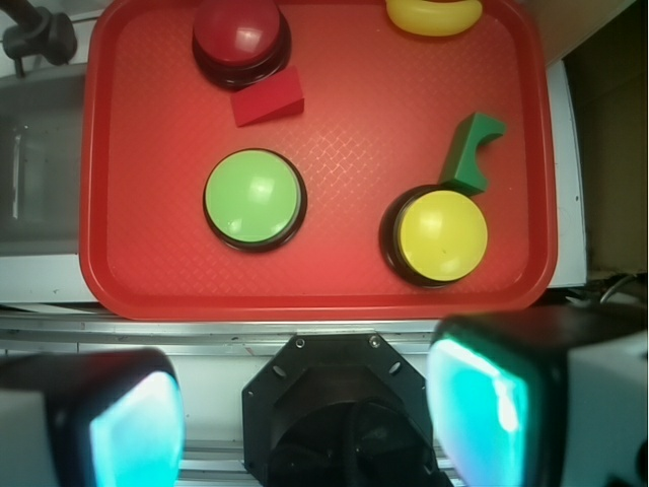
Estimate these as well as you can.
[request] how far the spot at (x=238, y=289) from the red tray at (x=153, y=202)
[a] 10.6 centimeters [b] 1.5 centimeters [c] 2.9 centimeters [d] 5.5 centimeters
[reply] a
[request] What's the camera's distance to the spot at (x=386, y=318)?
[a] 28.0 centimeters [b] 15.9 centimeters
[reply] a
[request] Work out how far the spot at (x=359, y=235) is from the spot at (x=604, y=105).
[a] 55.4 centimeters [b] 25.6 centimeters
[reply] b
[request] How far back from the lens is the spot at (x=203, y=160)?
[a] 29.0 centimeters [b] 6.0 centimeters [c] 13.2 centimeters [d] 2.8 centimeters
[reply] a
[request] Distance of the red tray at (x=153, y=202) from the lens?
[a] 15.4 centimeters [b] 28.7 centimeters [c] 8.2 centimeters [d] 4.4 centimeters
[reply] b
